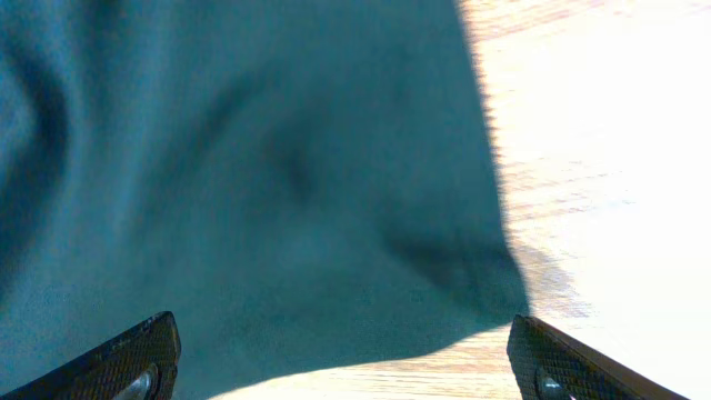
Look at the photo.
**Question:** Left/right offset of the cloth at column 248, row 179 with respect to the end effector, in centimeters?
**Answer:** 5.2 centimeters left

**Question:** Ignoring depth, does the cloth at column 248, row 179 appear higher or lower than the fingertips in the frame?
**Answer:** higher

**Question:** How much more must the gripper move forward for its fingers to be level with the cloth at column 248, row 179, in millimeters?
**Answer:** 95 millimeters

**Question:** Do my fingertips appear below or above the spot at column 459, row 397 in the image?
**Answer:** above

